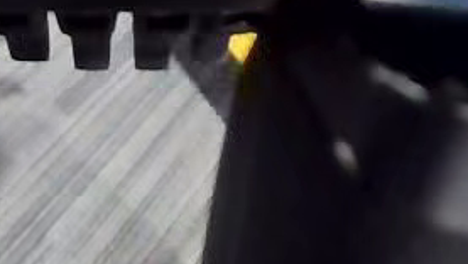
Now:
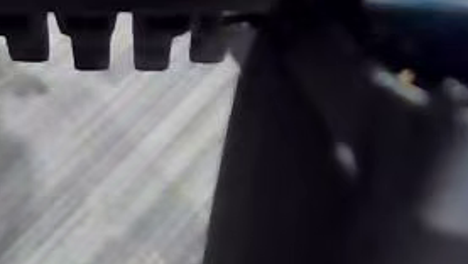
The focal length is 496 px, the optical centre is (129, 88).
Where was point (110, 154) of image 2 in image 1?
[70, 185]
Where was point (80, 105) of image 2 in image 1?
[36, 137]
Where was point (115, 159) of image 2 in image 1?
[76, 190]
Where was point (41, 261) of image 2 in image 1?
out of view
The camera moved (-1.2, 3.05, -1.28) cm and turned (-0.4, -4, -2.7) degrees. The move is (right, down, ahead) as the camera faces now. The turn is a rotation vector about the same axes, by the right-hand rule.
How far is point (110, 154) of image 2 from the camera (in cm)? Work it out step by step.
In image 1: (70, 185)
Lens distortion: small
Corrected for the turn = (70, 185) rotated by (0.4, 4, 2.7) degrees = (101, 179)
Parallax in y = 179 − 154 = 25 px
Pixels from centre = 179 − 88 = 91 px
Depth = (focal length × move down − pixels from centre × move ahead) ÷ parallax = (496 × 3.05 − 91 × (-1.28)) ÷ 25 = (1512.8 − (-116.48)) ÷ 25 = 1629.28 ÷ 25 = 65.2 cm
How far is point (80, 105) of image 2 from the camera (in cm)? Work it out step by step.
In image 1: (36, 137)
Lens distortion: small
Corrected for the turn = (36, 137) rotated by (0.4, 4, 2.7) degrees = (69, 129)
Parallax in y = 129 − 105 = 24 px
Pixels from centre = 129 − 88 = 41 px
Depth = (focal length × move down − pixels from centre × move ahead) ÷ parallax = (496 × 3.05 − 41 × (-1.28)) ÷ 24 = (1512.8 − (-52.48)) ÷ 24 = 1565.28 ÷ 24 = 65.2 cm
